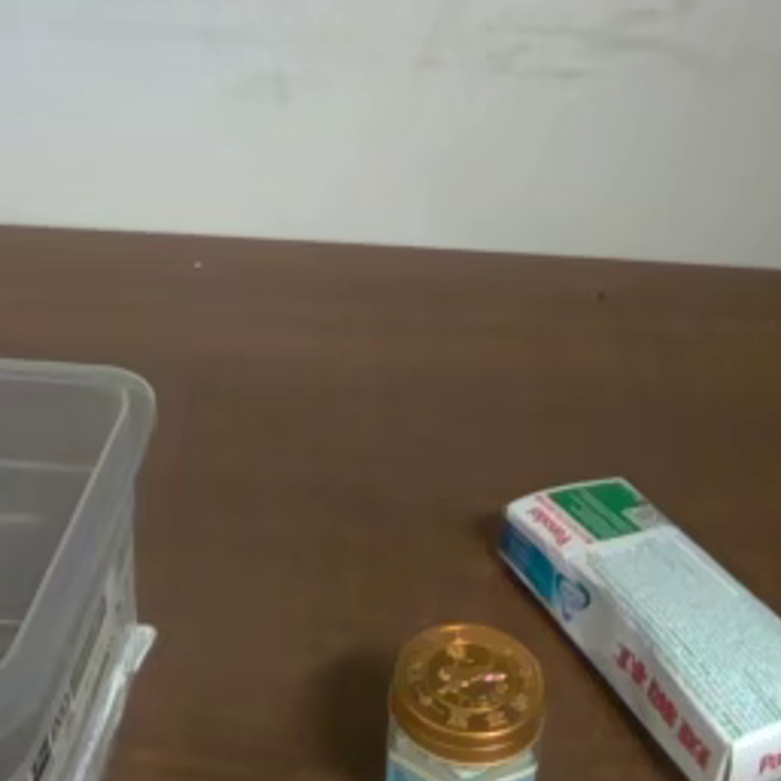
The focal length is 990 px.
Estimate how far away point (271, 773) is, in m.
0.287
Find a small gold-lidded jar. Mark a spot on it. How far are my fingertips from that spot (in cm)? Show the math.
Where the fingertips would meet: pixel (378, 724), depth ≈ 9.5 cm
Small gold-lidded jar: pixel (466, 688), depth ≈ 25.0 cm
Ahead = object depth - fingertip depth = 25.0 - 9.5 = 15.5 cm
Right of the fingertips ≈ 2.2 cm
Down from the fingertips ≈ 4.8 cm
Total distance = √(ahead² + right² + down²) = √(15.5² + 2.2² + 4.8²) = 16.4 cm
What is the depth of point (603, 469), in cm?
42.8
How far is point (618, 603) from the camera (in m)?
0.309
